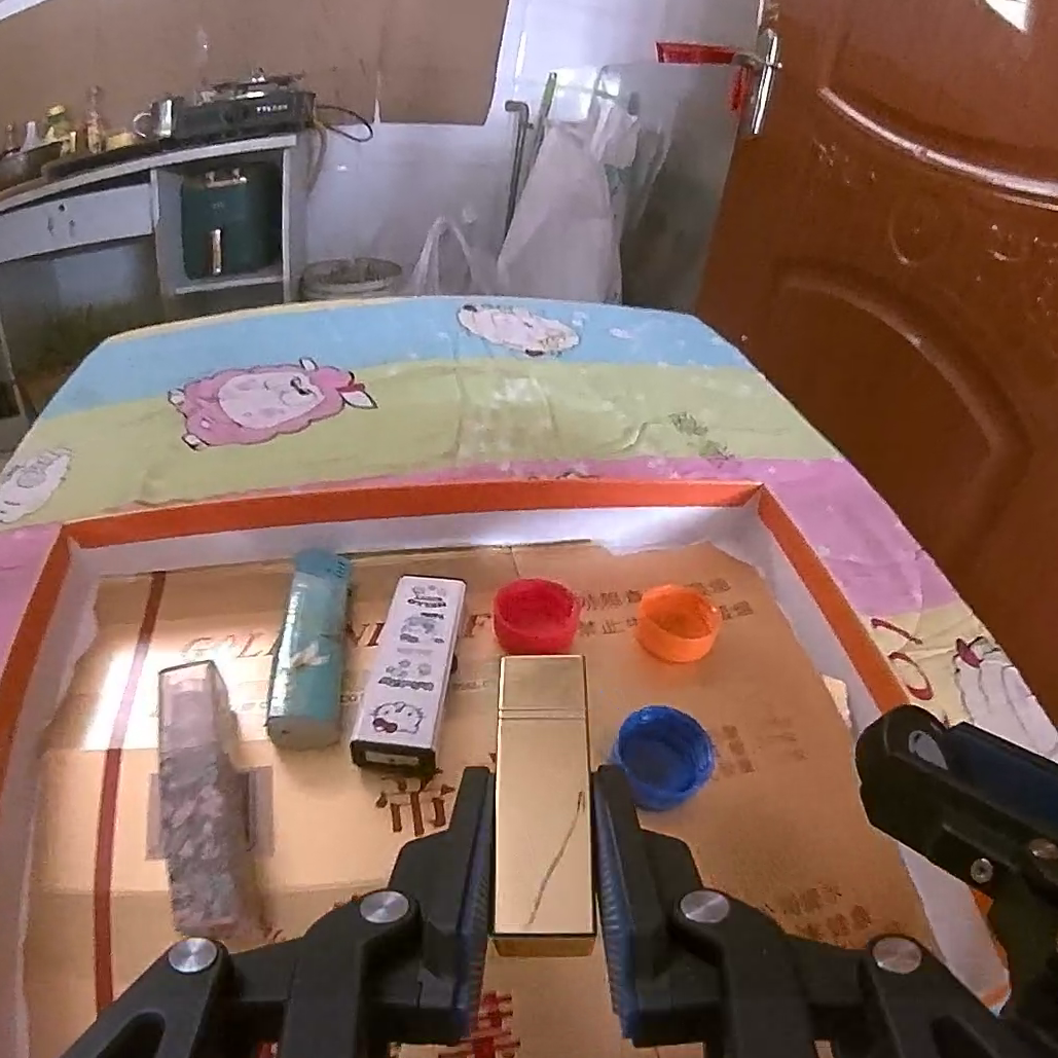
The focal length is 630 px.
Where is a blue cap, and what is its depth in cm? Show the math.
Position in the image: (664, 750)
Edge pixels: (637, 709), (689, 797)
Size in pixels = √((689 − 637)² + (797 − 709)²) = 102 px
Physical size ≈ 3.1 cm
Distance from the camera = focal length × physical size ÷ size in pixels = 630 × 3.1 ÷ 102 = 19.1 cm
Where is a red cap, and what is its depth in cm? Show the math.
Position in the image: (539, 615)
Edge pixels: (494, 615), (579, 615)
Size in pixels = 579 − 494 = 85 px
Physical size ≈ 3.0 cm
Distance from the camera = focal length × physical size ÷ size in pixels = 630 × 3.0 ÷ 85 = 22.2 cm
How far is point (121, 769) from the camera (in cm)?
16.3
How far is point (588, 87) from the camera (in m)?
1.414
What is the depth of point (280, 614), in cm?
21.8
